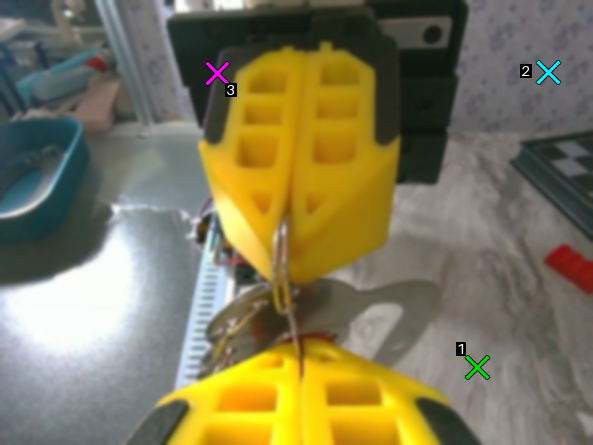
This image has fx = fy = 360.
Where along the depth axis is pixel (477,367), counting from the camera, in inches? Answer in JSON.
{"answer_in": 15.7}
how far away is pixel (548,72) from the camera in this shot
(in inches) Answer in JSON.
{"answer_in": 27.1}
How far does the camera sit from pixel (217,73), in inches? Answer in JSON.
{"answer_in": 4.1}
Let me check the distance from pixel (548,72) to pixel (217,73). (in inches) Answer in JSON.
{"answer_in": 31.9}
